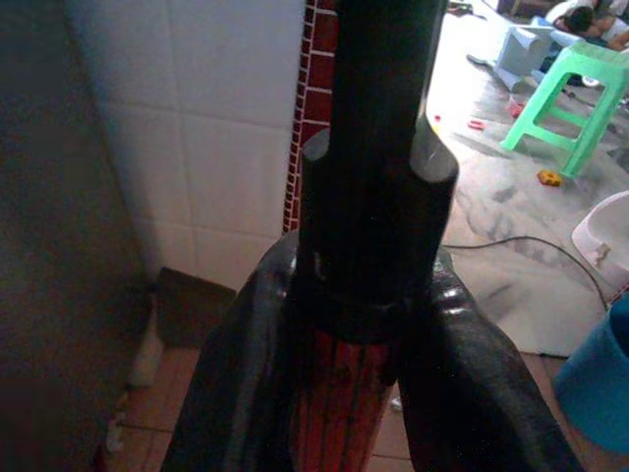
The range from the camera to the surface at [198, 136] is 62 cm.
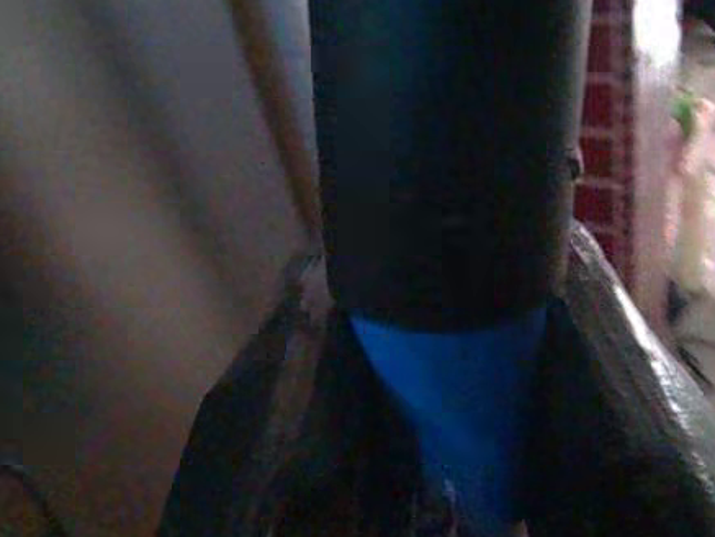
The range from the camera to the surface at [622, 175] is 56 cm.
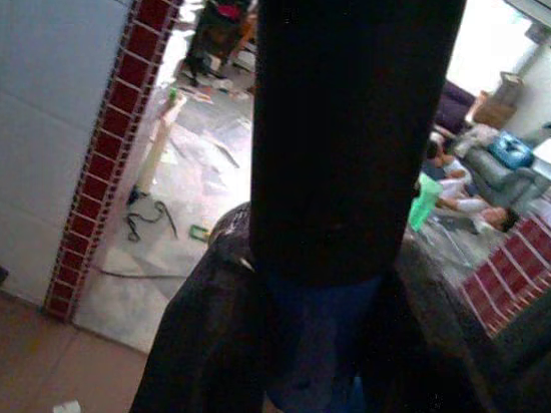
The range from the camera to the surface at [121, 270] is 114 cm.
